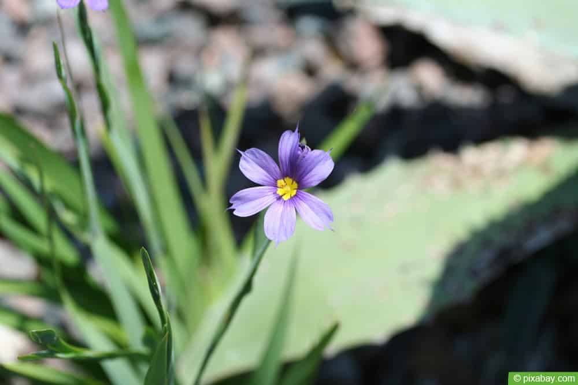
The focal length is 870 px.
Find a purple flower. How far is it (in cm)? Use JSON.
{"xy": [284, 187], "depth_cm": 15.6}
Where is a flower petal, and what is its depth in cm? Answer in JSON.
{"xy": [288, 152], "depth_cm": 15.3}
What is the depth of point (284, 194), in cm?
15.4
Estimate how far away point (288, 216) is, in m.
0.151
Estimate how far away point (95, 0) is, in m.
0.157
